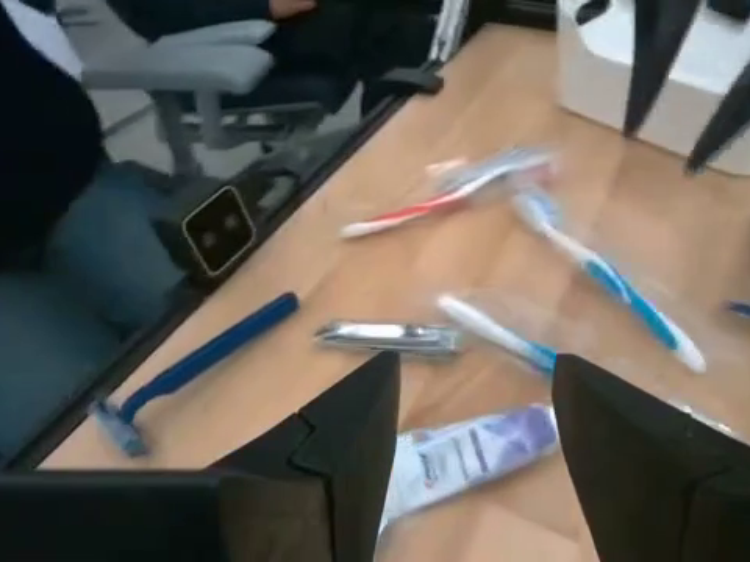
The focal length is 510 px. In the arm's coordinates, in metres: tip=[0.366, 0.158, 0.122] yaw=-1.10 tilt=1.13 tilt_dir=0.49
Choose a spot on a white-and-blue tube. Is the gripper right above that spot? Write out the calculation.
White-and-blue tube: at (467, 450)
Spot straight below the gripper: (478, 557)
Gap right in the image ≈ -0.003 m
Gap up in the image ≈ 0.041 m
Image right, in the arm's axes = (cos(yaw), sin(yaw)) = (cos(-1.10), sin(-1.10)) = (0.454, -0.891)
Image up, in the arm's axes = (-sin(yaw), cos(yaw)) = (0.891, 0.454)
Move = gap right × image right + gap up × image up = -0.003 × (0.454, -0.891) + 0.041 × (0.891, 0.454) = (0.035, 0.021) m
Goal = tip + move = (0.366, 0.158) + (0.035, 0.021) = (0.401, 0.179) m
Distance to move = √(0.035² + 0.021²) = 0.041 m
Lined up (within 0.02 m)? 0.041 ≥ 0.02, so no
